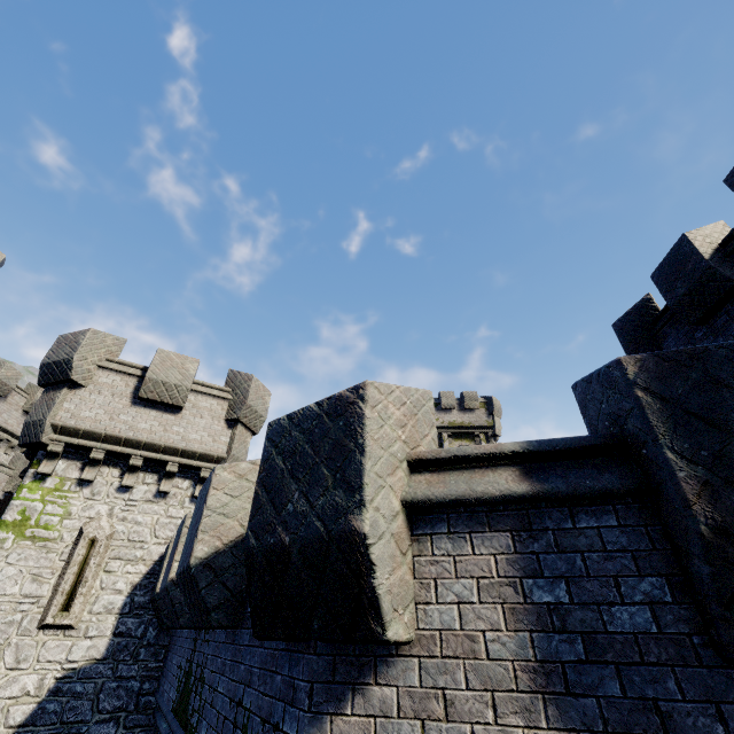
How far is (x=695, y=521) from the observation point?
83.8 inches

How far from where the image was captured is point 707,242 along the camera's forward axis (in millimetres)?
8492

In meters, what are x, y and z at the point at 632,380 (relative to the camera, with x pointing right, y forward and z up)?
(1.94, 2.68, -0.10)

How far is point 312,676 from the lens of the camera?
253 cm

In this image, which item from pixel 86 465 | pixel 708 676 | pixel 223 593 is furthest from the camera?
pixel 86 465

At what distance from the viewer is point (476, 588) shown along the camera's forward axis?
257 cm

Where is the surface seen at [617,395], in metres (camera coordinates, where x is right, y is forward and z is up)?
(1.96, 2.88, -0.22)

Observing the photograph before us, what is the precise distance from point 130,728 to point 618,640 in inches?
453

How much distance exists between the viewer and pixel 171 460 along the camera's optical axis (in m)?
11.4

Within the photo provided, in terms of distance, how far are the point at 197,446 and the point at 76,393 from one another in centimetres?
378

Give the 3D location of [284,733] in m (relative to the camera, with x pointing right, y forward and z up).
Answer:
(-0.58, 2.59, -2.59)

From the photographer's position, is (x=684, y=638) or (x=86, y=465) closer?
(x=684, y=638)

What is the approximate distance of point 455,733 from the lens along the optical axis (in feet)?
7.18

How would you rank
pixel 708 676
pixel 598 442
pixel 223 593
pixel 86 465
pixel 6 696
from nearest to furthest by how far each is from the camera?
pixel 708 676, pixel 598 442, pixel 223 593, pixel 6 696, pixel 86 465

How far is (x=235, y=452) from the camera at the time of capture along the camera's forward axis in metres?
12.3

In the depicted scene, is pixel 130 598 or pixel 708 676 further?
pixel 130 598

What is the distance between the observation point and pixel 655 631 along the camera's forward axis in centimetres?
221

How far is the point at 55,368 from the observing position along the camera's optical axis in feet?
36.1

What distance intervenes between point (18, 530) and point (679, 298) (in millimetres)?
17309

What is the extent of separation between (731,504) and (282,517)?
2977 mm

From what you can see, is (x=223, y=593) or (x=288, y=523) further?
(x=223, y=593)

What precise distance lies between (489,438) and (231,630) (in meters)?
31.6

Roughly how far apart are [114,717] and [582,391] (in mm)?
12117
